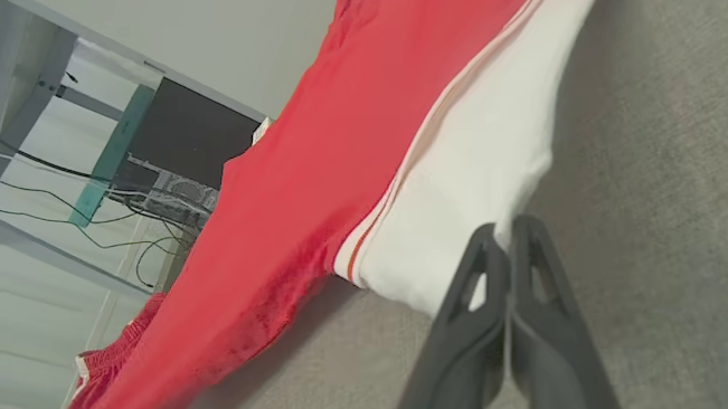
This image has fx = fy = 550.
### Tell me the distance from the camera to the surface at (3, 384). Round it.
266 centimetres.

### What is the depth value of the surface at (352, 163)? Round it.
28 centimetres.

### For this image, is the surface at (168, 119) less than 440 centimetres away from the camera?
Yes.

